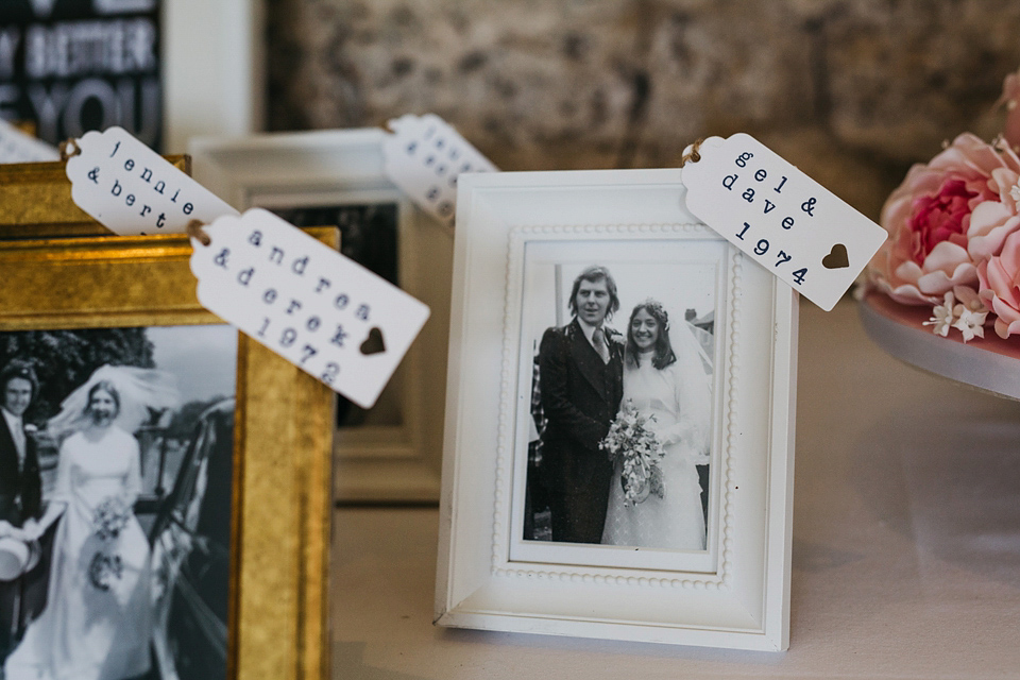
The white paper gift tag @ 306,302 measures five centimetres across.
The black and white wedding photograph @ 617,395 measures nine centimetres across.
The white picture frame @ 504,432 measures seventeen centimetres across.
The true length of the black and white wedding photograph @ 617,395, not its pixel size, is fourteen centimetres.
